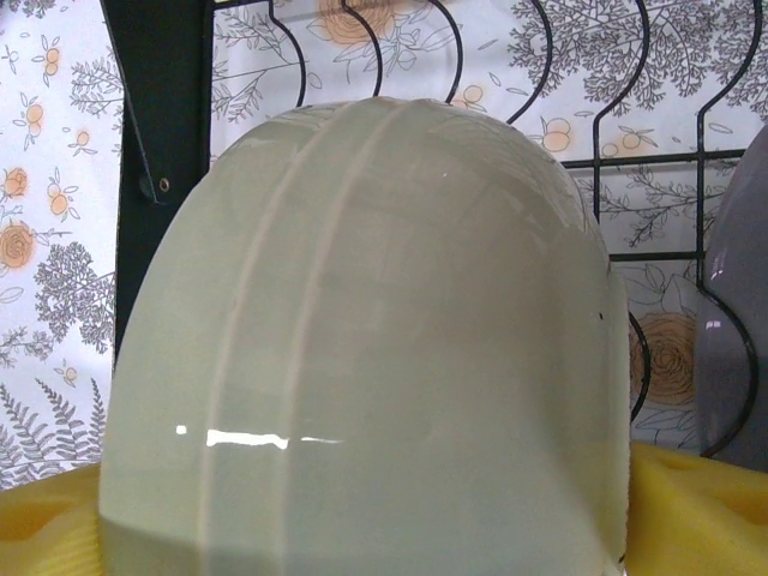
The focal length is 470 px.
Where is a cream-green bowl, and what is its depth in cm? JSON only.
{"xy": [360, 360], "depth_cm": 5.7}
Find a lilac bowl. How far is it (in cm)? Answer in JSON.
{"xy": [735, 336], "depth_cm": 17.4}
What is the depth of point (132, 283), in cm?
18.1
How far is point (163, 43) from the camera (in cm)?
19.0
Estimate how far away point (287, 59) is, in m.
0.24
